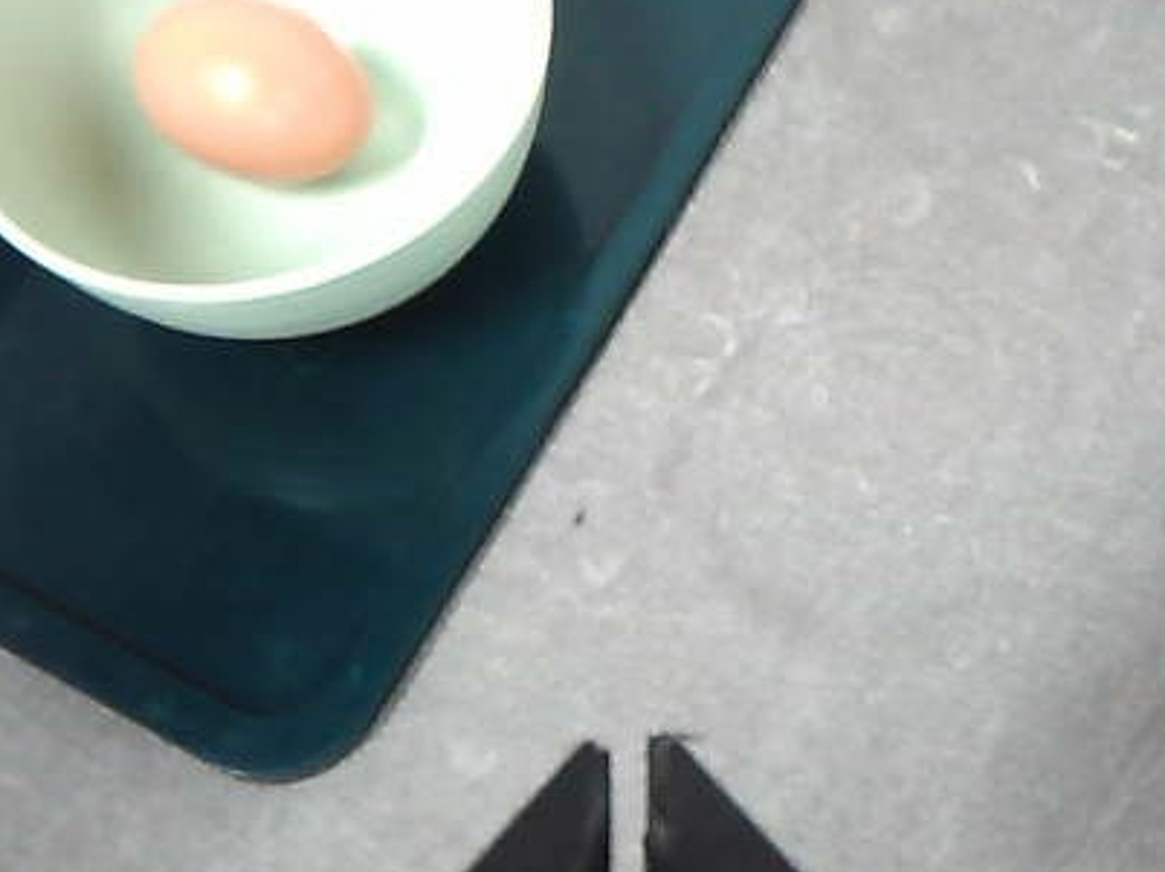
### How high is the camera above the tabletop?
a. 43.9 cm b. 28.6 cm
b. 28.6 cm

